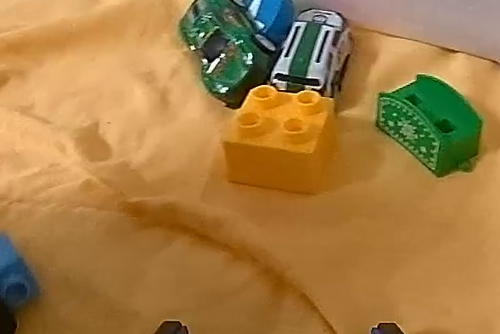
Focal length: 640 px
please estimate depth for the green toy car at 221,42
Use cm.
25.1
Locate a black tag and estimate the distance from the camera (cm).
Black tag not found
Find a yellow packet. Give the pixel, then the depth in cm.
Not in the image
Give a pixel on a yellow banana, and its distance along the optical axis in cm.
Not found
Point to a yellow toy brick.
279,136
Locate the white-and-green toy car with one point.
312,51
